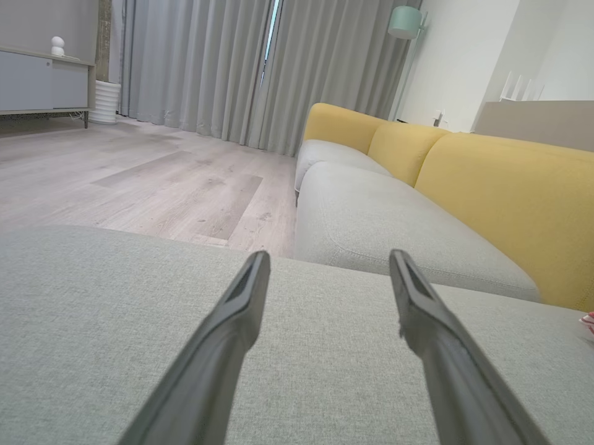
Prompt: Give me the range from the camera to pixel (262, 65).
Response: Maybe 3357 millimetres.

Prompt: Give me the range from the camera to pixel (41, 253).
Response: Maybe 336 millimetres.

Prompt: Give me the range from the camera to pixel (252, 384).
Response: Maybe 217 millimetres.

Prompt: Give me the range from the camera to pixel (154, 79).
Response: Maybe 3408 millimetres.

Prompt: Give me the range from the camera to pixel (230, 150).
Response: Maybe 3144 millimetres.

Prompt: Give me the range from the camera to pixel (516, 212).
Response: Maybe 845 millimetres.

